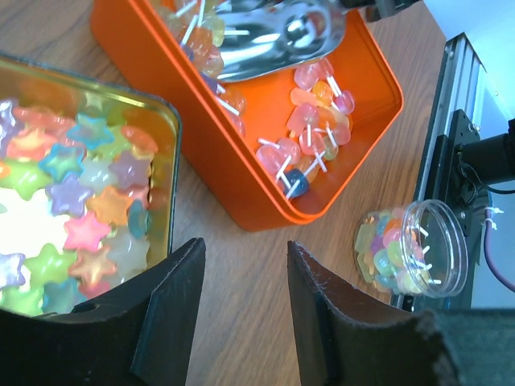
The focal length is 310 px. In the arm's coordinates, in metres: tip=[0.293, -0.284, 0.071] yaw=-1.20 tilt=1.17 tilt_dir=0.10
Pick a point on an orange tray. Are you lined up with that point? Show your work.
Orange tray: at (208, 138)
Spot straight below the gripper: (200, 253)
Offset right in the image ≈ -0.011 m, ignoring height (the point only appears right of the landing spot because of the viewpoint)
Offset up in the image ≈ 0.062 m
Image right, in the arm's axes = (cos(yaw), sin(yaw)) = (cos(-1.20), sin(-1.20)) = (0.362, -0.932)
Image up, in the arm's axes = (-sin(yaw), cos(yaw)) = (0.932, 0.362)
Move = offset right × image right + offset up × image up = -0.011 × (0.362, -0.932) + 0.062 × (0.932, 0.362) = (0.054, 0.033) m
Target = tip + move = (0.293, -0.284) + (0.054, 0.033) = (0.347, -0.251) m
Distance to move = √(0.054² + 0.033²) = 0.063 m
Lined up (within 0.02 m)? 0.063 ≥ 0.02, so no
